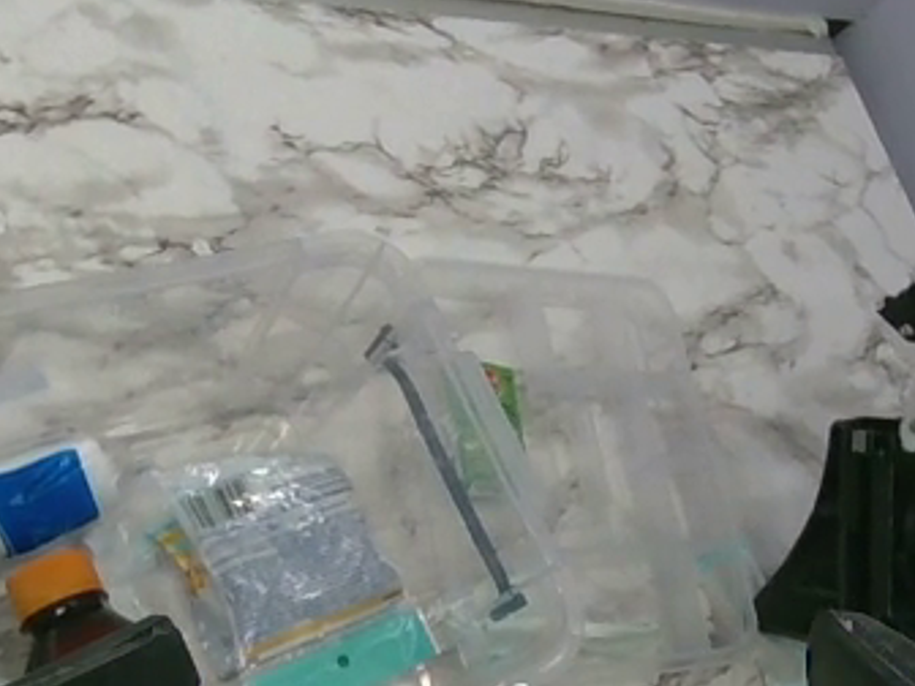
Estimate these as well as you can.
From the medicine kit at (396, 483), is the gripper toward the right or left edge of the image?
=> right
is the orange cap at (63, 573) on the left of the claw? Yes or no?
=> yes
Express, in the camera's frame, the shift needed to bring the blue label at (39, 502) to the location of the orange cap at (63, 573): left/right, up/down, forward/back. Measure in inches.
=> right by 0.5 in, down by 0.9 in and back by 0.3 in
